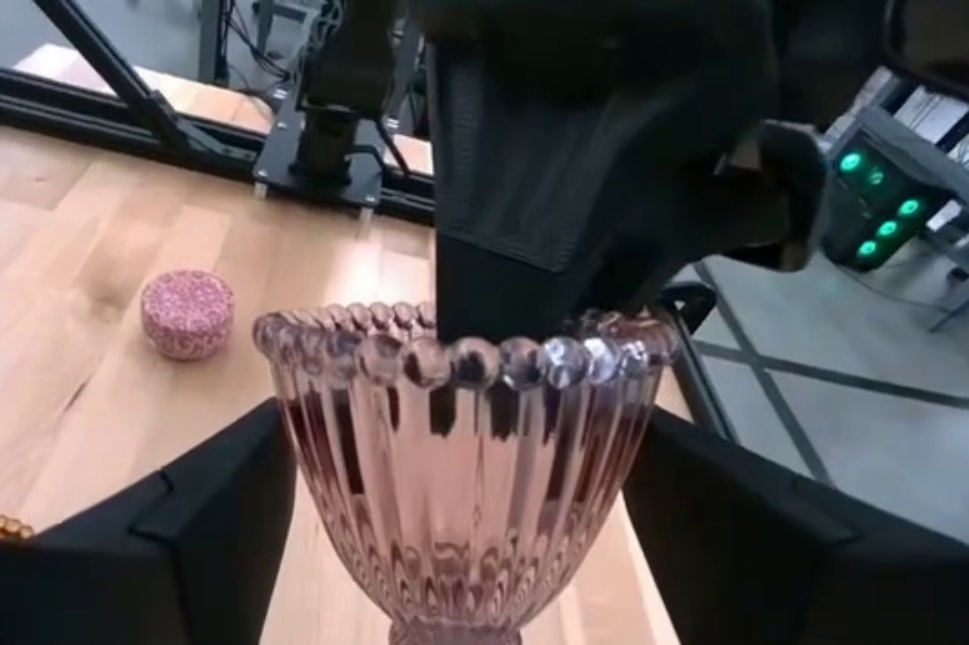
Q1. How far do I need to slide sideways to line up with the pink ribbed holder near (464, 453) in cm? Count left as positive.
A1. +0.3

